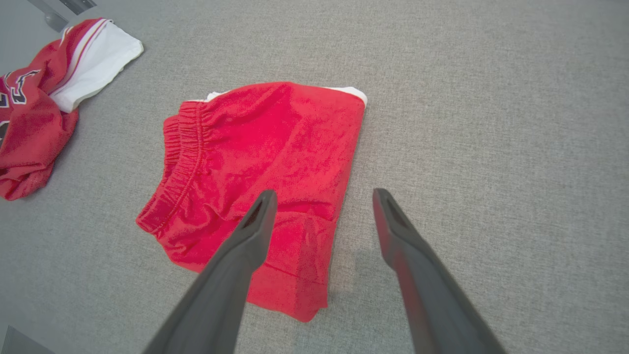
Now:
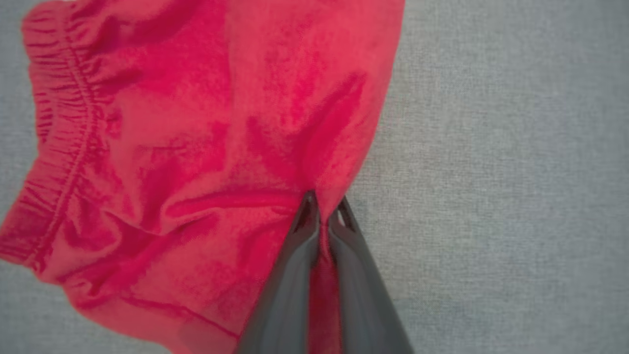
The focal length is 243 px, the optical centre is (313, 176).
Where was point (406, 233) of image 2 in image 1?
[573, 314]
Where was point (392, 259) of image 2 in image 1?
[561, 333]
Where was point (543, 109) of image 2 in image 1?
out of view
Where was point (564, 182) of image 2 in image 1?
out of view
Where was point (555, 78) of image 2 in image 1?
out of view
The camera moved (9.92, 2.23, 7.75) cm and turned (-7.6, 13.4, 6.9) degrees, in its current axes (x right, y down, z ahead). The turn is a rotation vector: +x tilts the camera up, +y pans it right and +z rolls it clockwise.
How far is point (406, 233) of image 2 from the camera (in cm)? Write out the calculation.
In image 1: (573, 314)
Lens distortion: too large to triangulate
Estimated depth ≈ 13.0 cm
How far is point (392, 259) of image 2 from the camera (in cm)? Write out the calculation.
In image 1: (561, 333)
Lens distortion: too large to triangulate
Estimated depth ≈ 12.9 cm
